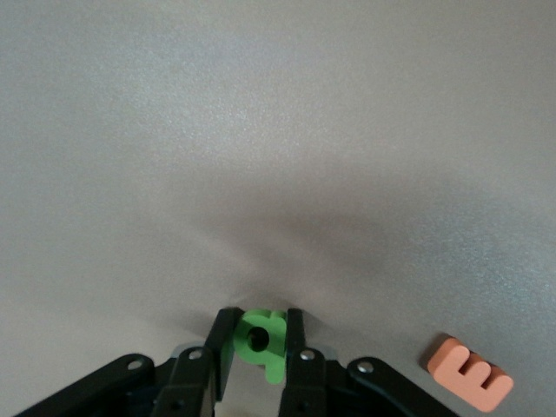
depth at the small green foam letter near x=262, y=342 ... 0.159 metres
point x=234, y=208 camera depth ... 0.153 metres
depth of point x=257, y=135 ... 0.148 metres
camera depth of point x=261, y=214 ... 0.153 metres
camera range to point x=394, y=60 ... 0.141 metres
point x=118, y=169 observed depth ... 0.155 metres
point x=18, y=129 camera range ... 0.156 metres
